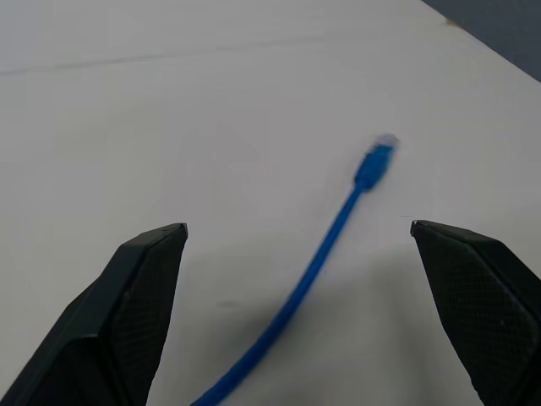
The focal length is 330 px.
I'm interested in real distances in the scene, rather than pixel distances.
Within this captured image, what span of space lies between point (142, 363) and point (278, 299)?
0.057 meters

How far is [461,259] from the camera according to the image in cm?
7.6

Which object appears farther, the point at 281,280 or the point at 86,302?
the point at 281,280

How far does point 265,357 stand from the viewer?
10.5 centimetres

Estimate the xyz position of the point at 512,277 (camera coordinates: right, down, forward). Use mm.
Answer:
(47, 14, 64)

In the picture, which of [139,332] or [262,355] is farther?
[262,355]

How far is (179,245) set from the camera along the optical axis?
0.093 m

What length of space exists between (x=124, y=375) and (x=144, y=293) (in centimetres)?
1.6

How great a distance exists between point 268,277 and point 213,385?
0.130ft

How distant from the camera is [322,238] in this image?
0.444ft

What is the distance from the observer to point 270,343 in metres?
0.108

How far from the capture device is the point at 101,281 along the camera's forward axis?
65mm

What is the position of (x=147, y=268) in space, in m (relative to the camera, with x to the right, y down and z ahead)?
(-0.026, 0.013, 0.071)

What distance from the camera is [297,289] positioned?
0.120 meters

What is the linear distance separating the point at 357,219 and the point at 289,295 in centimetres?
4.6

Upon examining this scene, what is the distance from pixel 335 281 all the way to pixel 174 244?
0.063 metres

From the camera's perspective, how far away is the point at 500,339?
0.208ft

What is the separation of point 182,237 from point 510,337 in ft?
0.260

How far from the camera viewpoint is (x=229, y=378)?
100mm

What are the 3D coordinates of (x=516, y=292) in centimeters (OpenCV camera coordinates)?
(4.6, 1.6, 6.1)

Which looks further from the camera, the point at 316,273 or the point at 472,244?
the point at 316,273
